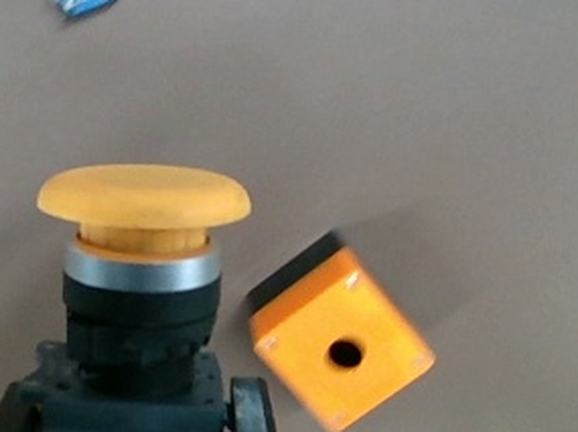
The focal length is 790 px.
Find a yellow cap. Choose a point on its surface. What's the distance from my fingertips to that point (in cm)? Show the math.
Where the fingertips would meet: at (135, 420), depth: about 16.4 cm
Yellow cap: at (149, 211), depth: about 13.7 cm
Ahead = object depth - fingertip depth = 13.7 - 16.4 = -2.7 cm
Right of the fingertips: about 0.4 cm
Down from the fingertips: about -4.6 cm
Distance = sqrt(ahead^2 + right^2 + down^2) = sqrt((-2.7)^2 + 0.4^2 + (-4.6)^2) = 5.3 cm
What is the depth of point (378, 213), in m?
0.49
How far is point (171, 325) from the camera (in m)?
0.14
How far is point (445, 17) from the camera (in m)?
0.46
